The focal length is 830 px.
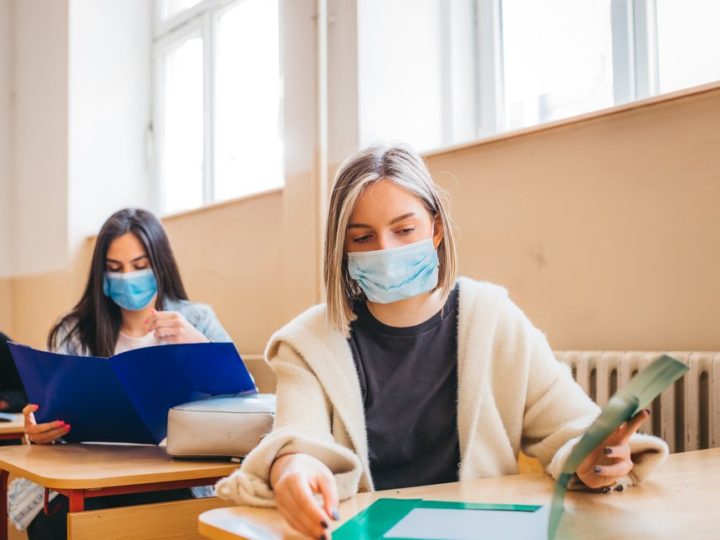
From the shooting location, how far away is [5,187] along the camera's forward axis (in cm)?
508

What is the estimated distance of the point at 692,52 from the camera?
2.20m

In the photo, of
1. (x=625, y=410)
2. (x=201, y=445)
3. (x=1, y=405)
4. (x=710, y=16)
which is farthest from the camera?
(x=1, y=405)

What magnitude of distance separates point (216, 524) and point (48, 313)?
13.1 ft

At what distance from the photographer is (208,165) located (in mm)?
4108

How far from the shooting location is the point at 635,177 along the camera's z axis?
199 cm

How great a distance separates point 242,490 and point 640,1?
1.85 m

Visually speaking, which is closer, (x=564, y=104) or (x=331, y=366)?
(x=331, y=366)

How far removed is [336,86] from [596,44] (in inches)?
32.7

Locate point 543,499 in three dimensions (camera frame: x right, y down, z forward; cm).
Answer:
(23, 29, 104)

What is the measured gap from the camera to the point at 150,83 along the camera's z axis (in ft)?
15.3

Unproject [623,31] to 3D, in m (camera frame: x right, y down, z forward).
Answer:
(0.72, -0.65, 2.34)

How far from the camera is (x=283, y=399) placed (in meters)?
1.20

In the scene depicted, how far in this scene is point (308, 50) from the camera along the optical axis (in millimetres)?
2866

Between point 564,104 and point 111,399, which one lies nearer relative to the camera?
point 111,399

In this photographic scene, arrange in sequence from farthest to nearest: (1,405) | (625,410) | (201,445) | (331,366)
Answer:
(1,405) > (201,445) > (331,366) > (625,410)

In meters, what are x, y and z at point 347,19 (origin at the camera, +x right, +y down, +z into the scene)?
(-0.04, -0.82, 2.75)

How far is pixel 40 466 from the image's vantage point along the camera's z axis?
1.51 meters

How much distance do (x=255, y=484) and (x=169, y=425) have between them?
0.59 metres

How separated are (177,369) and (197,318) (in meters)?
0.69

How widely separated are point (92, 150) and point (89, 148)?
2 centimetres

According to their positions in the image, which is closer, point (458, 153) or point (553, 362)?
point (553, 362)

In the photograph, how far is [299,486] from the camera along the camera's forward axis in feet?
2.88
